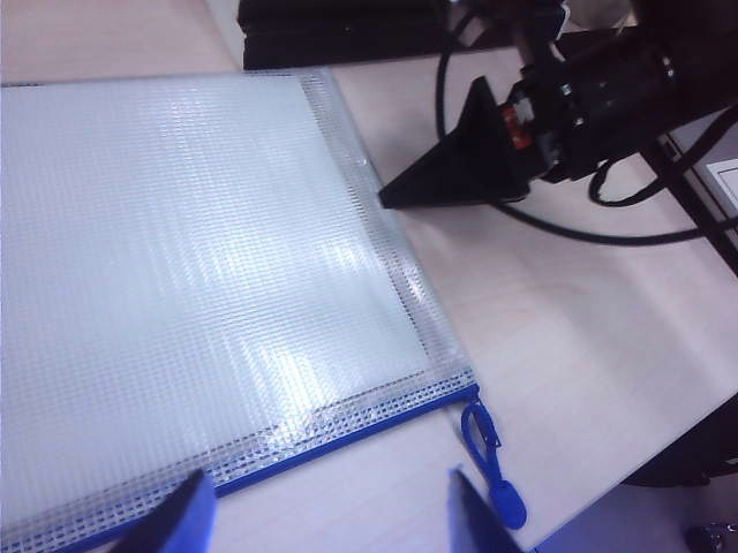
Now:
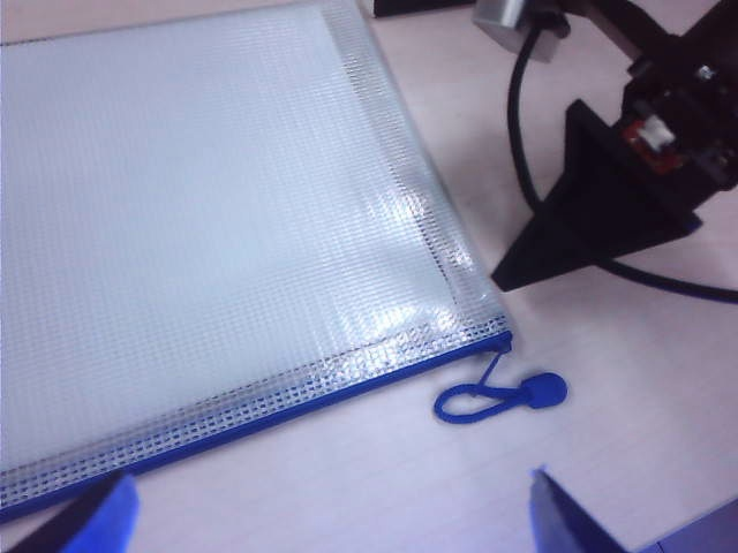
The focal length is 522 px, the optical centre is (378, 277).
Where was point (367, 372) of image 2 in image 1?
[240, 427]
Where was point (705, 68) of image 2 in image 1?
moved
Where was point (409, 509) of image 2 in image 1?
out of view
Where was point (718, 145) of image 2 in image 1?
moved
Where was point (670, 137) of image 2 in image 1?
moved
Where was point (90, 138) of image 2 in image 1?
out of view
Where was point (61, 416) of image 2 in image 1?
out of view
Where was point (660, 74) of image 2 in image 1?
moved
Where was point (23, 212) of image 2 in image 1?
out of view
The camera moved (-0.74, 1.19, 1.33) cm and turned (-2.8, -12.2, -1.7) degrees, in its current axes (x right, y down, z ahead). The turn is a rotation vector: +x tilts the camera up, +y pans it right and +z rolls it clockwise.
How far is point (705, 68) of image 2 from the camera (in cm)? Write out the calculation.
Same point in image 1: it moved, so can't triangulate
Estimated depth ≈ 17.4 cm
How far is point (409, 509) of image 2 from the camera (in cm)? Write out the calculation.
Same point in image 1: out of view, so can't triangulate
Estimated depth ≈ 21.4 cm
